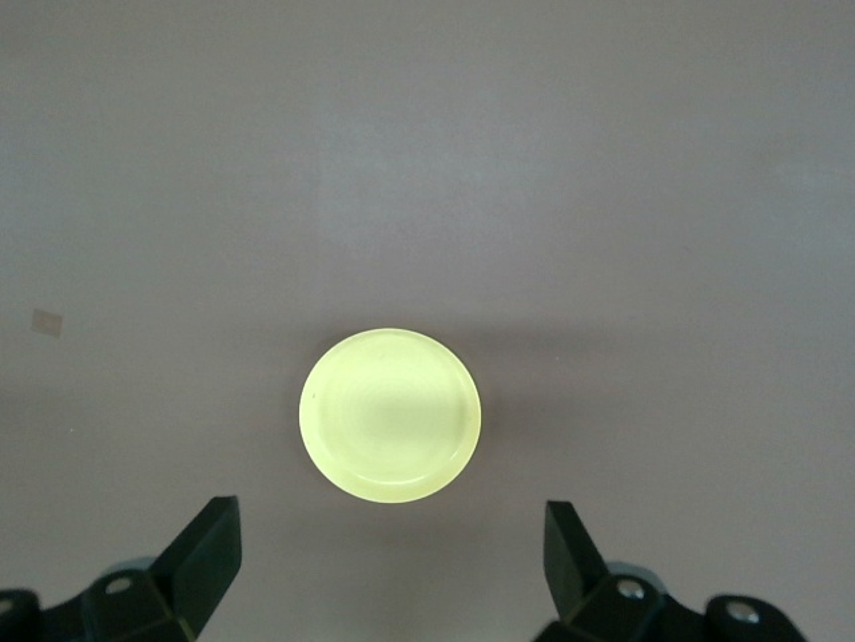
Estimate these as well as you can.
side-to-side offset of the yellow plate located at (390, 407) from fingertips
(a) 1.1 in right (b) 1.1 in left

b

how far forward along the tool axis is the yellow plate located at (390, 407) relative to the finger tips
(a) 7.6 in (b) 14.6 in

b

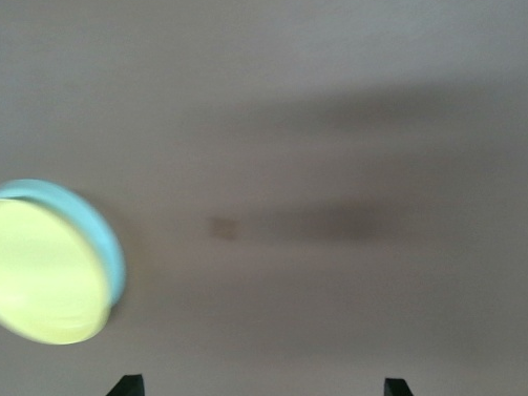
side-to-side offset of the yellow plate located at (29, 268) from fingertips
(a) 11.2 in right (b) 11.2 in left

b

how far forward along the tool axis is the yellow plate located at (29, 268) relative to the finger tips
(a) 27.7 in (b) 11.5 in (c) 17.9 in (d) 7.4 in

b

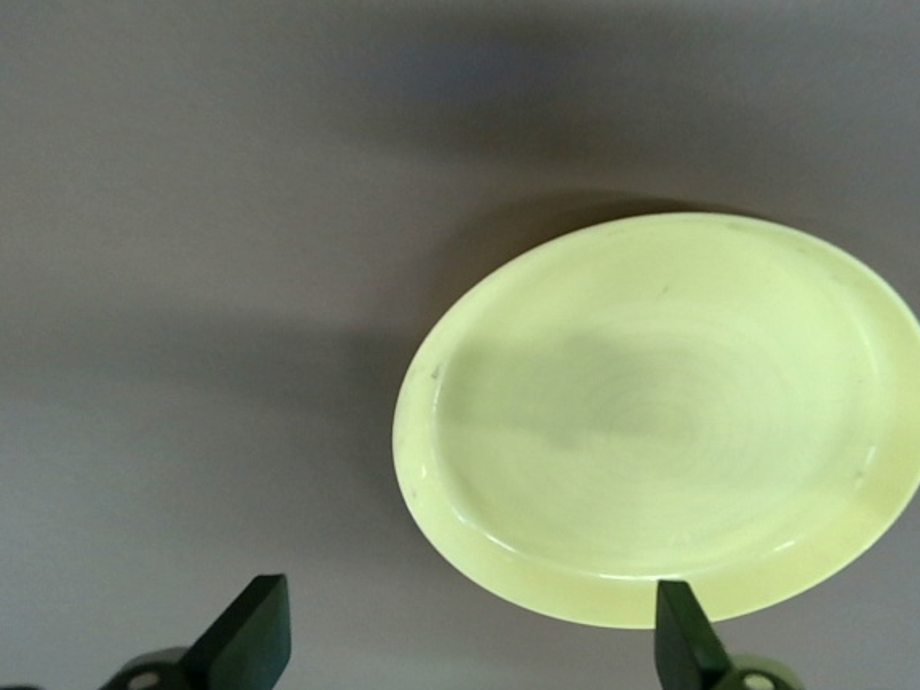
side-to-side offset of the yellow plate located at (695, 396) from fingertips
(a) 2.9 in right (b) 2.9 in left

a

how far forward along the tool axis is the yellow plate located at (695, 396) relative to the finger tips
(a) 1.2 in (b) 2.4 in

b

